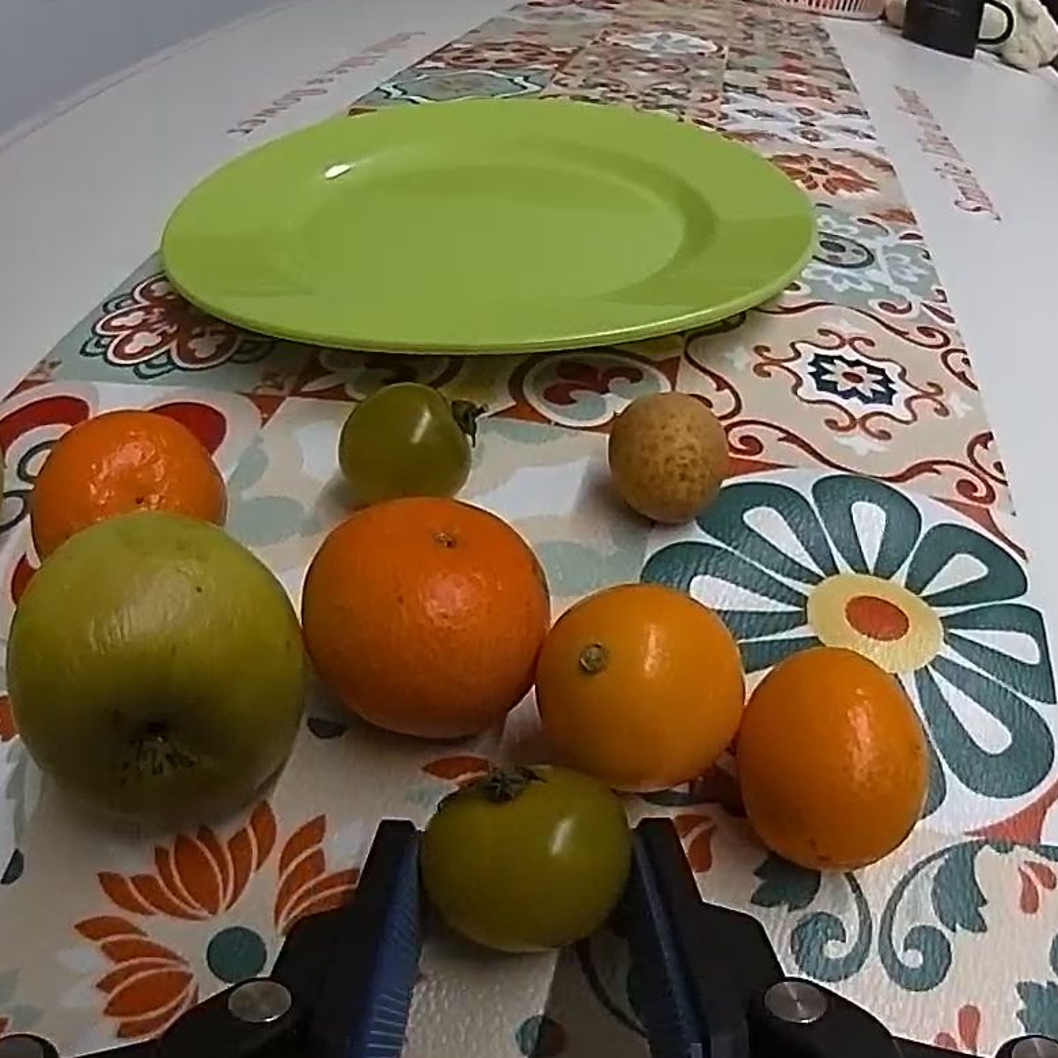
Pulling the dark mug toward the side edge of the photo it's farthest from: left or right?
left
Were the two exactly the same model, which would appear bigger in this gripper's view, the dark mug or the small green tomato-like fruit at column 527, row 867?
the small green tomato-like fruit
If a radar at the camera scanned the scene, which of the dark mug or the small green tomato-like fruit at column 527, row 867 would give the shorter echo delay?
the small green tomato-like fruit
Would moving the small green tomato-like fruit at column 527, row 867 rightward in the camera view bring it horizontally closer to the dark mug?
yes
